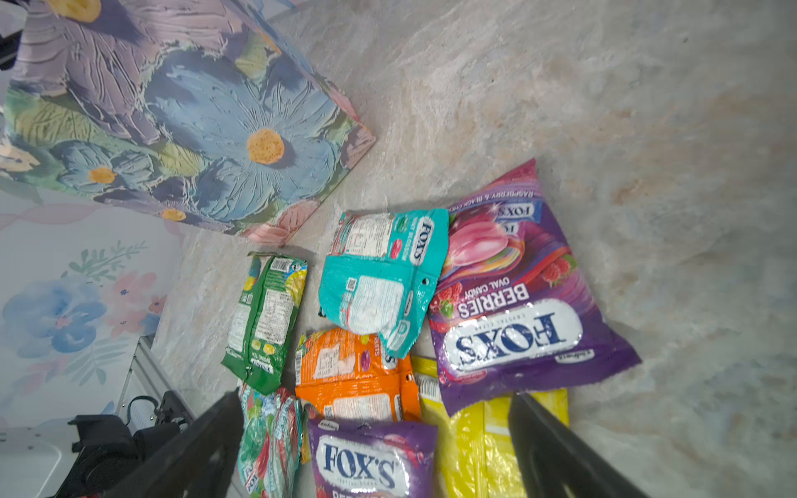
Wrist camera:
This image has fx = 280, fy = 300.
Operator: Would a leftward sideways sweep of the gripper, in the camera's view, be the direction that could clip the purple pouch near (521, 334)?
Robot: No.
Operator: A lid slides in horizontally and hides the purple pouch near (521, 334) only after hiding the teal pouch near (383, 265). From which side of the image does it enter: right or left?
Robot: Left.
